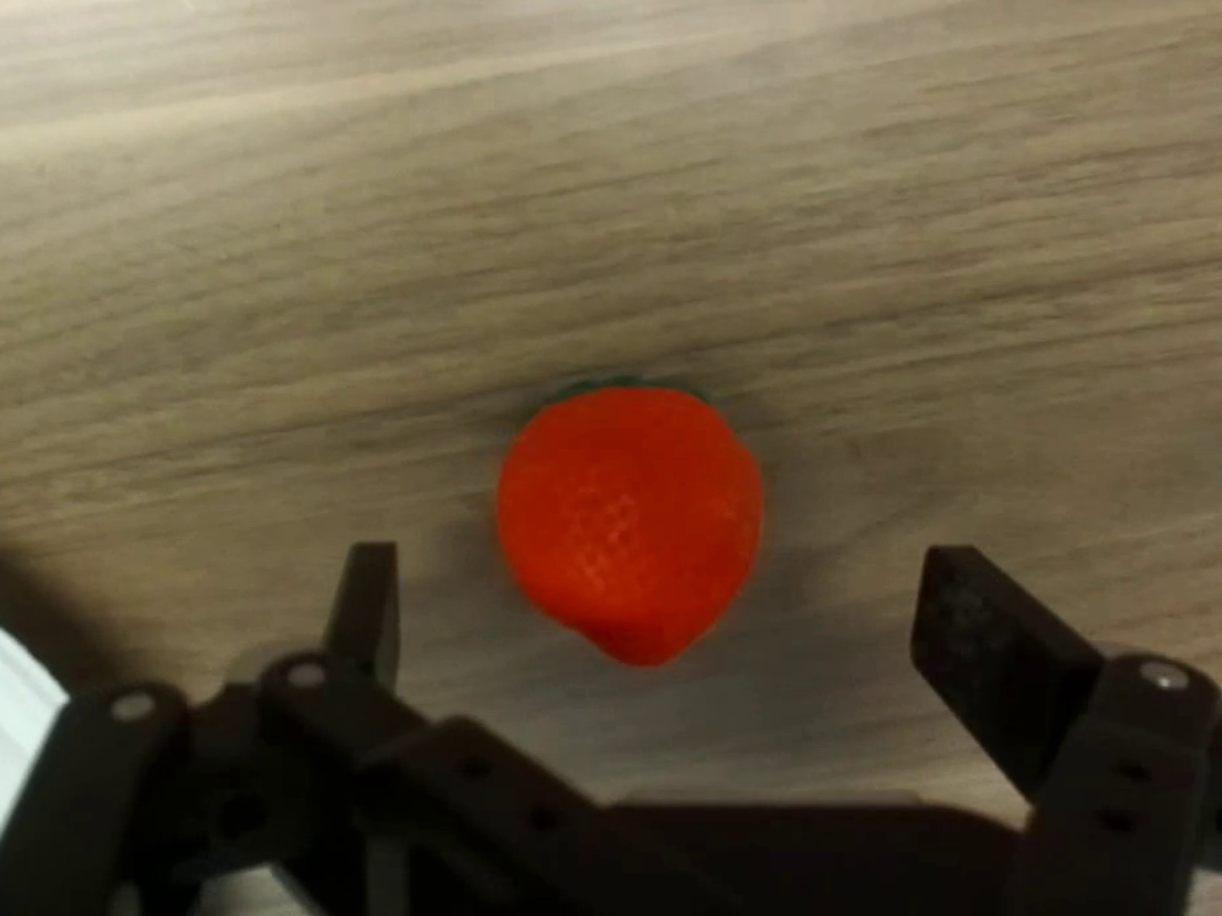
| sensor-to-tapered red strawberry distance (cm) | 15.2 |
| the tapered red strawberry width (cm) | 4.4 |
